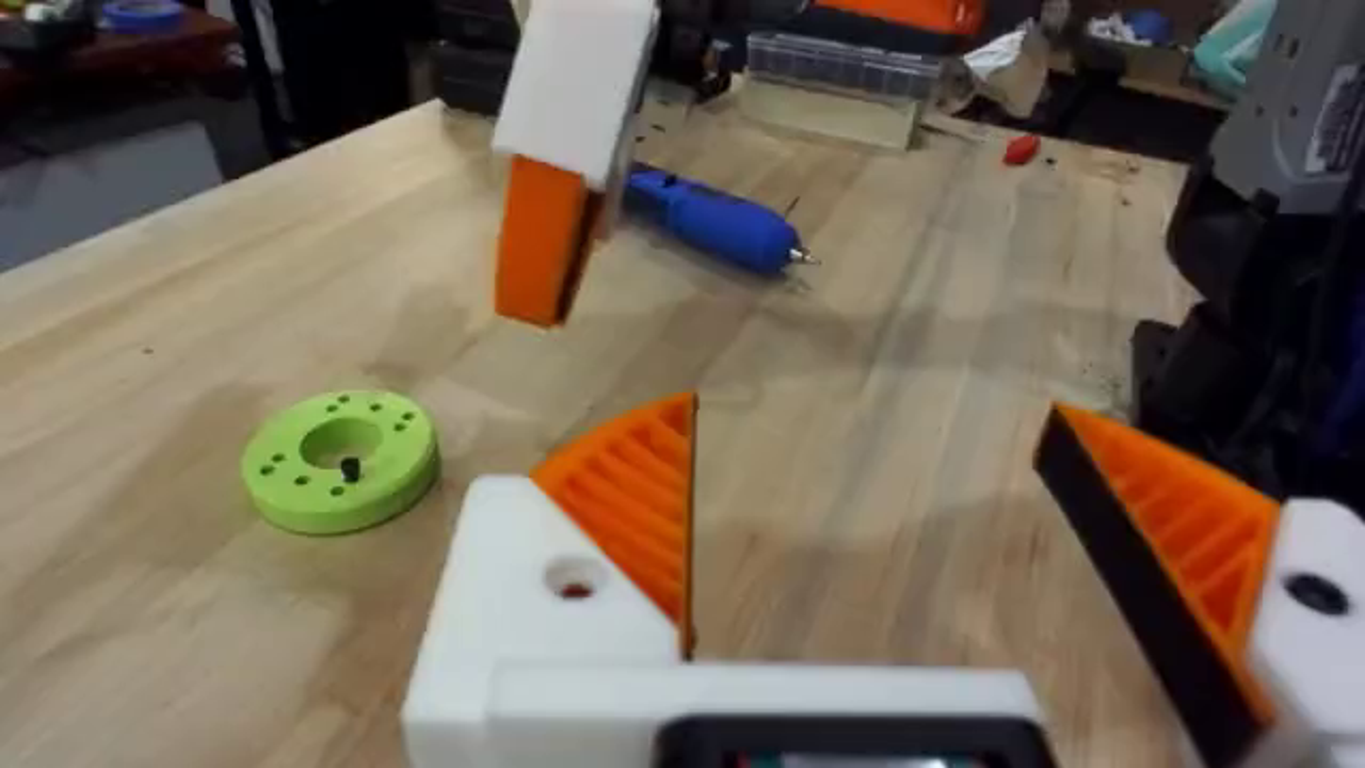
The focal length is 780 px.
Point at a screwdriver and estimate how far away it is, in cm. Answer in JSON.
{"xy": [736, 231], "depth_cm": 56.6}
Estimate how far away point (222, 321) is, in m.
0.49
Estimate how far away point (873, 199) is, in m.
0.71
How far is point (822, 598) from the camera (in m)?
0.35
